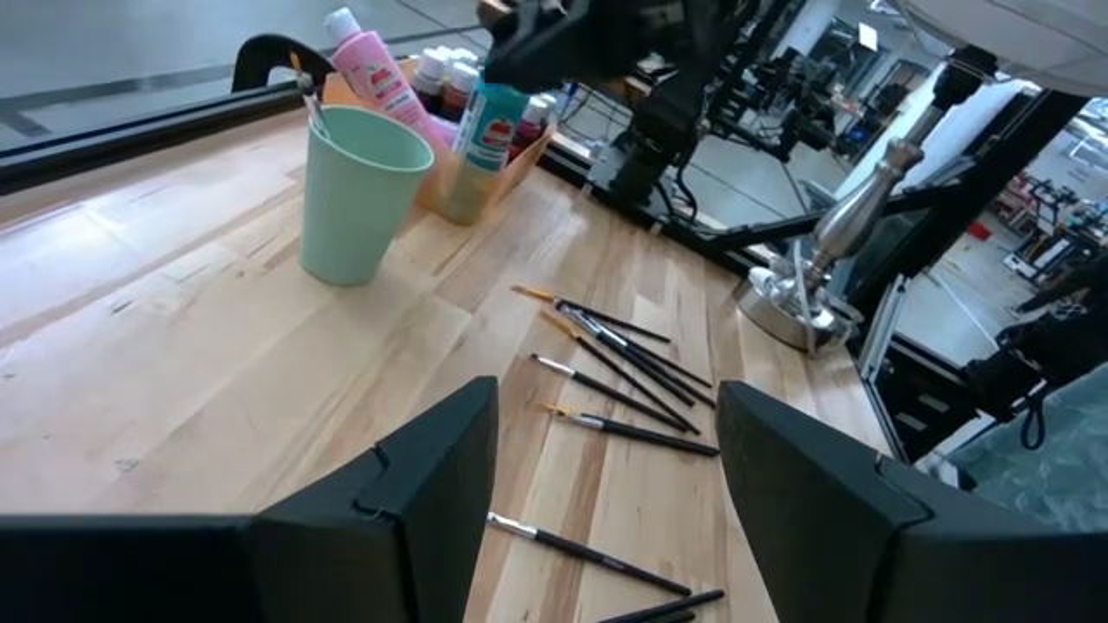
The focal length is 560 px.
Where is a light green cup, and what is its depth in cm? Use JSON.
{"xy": [367, 165], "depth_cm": 34.0}
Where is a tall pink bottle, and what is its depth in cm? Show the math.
Location: (364, 61)
Endpoints: (364, 98), (401, 72)
Span in pixels = sqrt((401 - 364)**2 + (98 - 72)**2) = 45 px
Actual span ~ 4.2 cm
Distance = focal length * actual span / span in pixels = 560 * 4.2 / 45 = 52.3 cm
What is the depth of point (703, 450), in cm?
44.7
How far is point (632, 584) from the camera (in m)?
0.326
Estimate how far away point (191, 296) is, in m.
0.341
